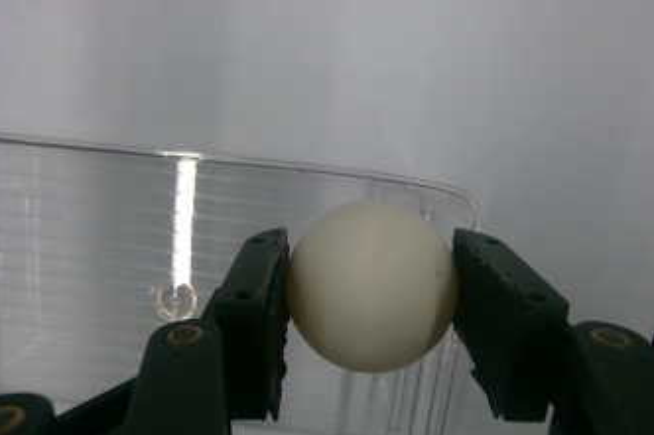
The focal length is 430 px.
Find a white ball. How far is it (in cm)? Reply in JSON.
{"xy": [371, 280], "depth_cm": 8.0}
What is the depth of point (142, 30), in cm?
20.9
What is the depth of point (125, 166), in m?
0.222
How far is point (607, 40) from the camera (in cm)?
19.9
